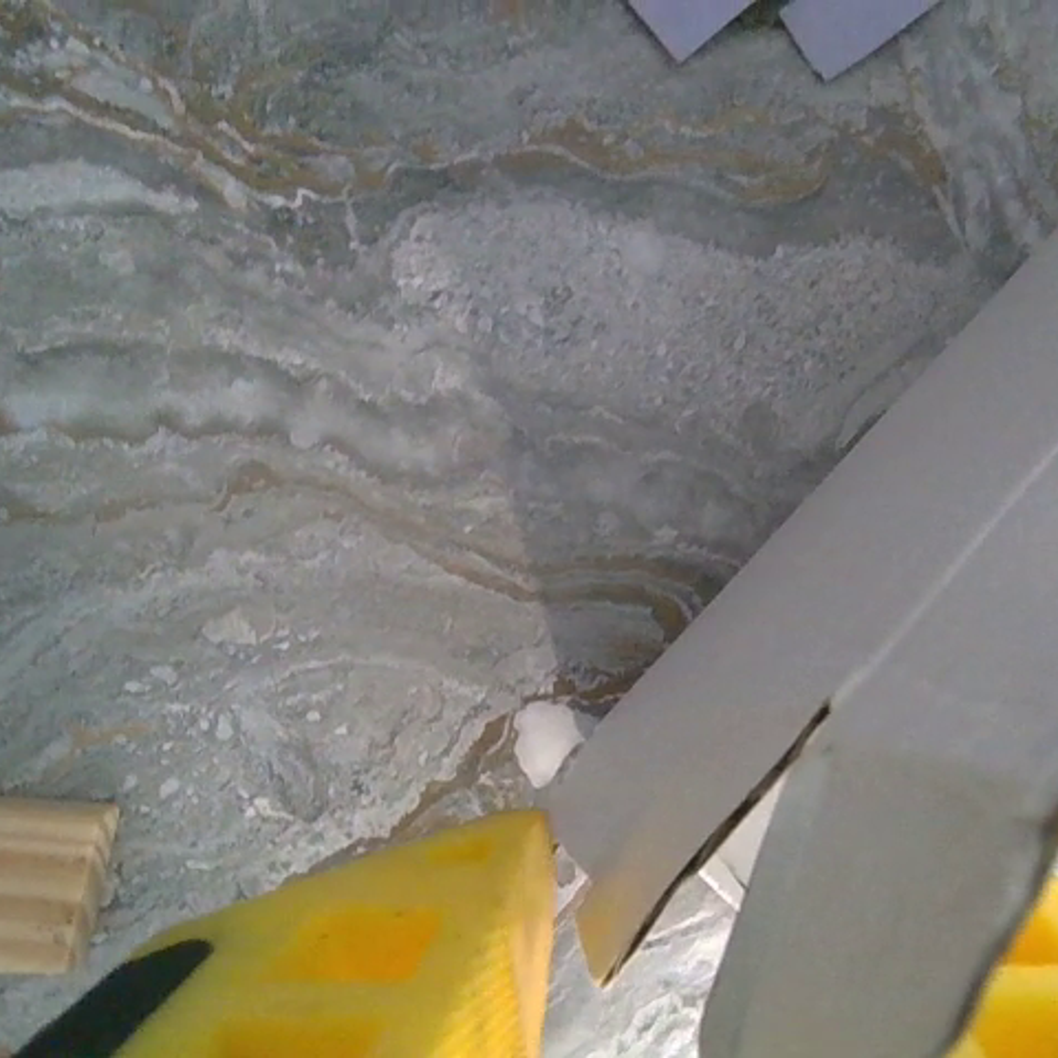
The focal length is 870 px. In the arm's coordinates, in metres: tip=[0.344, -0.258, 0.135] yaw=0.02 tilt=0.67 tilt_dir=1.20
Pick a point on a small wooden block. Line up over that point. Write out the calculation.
Small wooden block: pixel (20, 860)
Spot straight below the gripper: (526, 759)
Gap right in the image ~ -0.097 m
Gap up in the image ~ -0.015 m
Image right, in the arm's axes = (cos(yaw), sin(yaw)) = (cos(0.02), sin(0.02)) = (1.000, 0.020)
Image up, in the arm's axes = (-sin(yaw), cos(yaw)) = (-0.020, 1.000)
Move = gap right * image right + gap up * image up = -0.097 * (1.000, 0.020) + (-0.015) * (-0.020, 1.000) = (-0.097, -0.017) m
Target = tip + move = (0.344, -0.258) + (-0.097, -0.017) = (0.247, -0.275) m
Distance to move = sqrt((-0.097)**2 + (-0.017)**2) = 0.098 m
Already lined up (within 0.02 m)? 0.098 >= 0.02, so no
